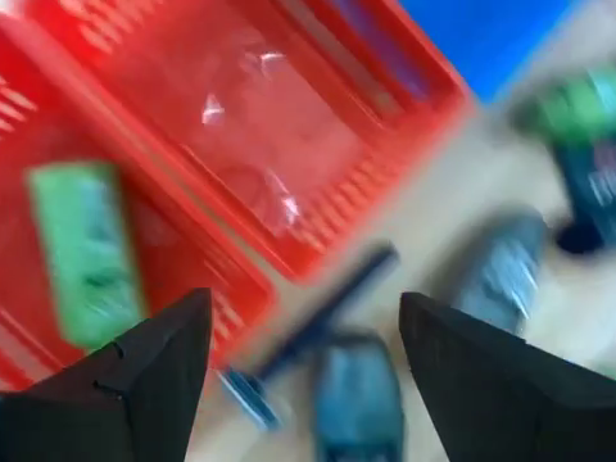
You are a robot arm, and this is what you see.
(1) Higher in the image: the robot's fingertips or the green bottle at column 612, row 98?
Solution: The green bottle at column 612, row 98 is higher in the image.
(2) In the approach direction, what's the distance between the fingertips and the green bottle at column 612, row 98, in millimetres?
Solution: Estimated 146 millimeters.
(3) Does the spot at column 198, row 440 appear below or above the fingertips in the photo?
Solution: The spot at column 198, row 440 appears below the fingertips in the photo.
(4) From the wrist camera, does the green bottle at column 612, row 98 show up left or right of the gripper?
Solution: Right, I think.
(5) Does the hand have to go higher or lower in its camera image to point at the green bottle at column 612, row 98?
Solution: Move the hand up.
